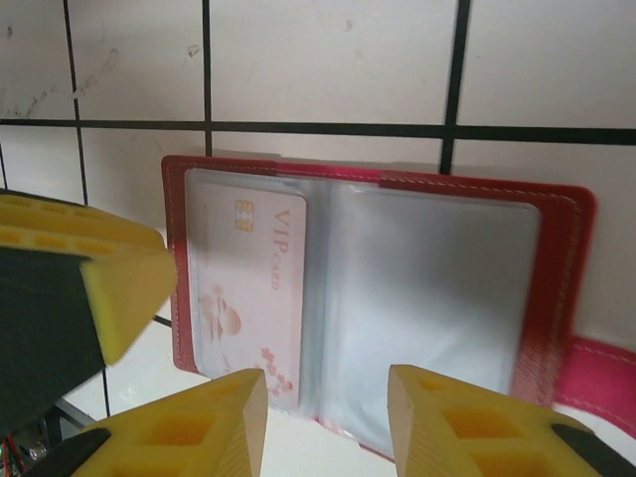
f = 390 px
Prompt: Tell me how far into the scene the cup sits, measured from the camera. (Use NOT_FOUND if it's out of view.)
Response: NOT_FOUND

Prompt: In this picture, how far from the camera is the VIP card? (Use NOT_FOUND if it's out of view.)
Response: Roughly 0.156 m

